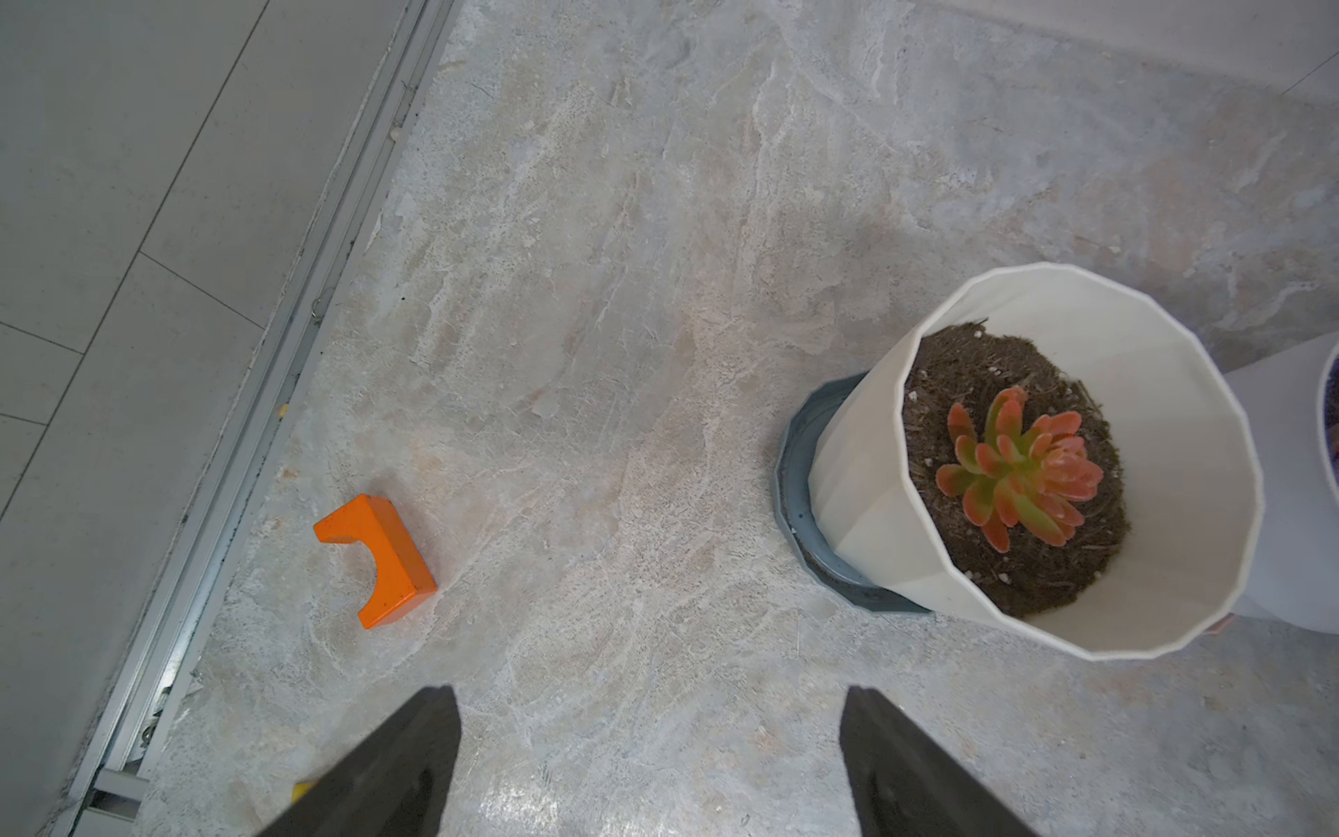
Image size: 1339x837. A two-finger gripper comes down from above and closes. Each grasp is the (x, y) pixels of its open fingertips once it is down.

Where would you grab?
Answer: [[383, 481], [404, 636]]

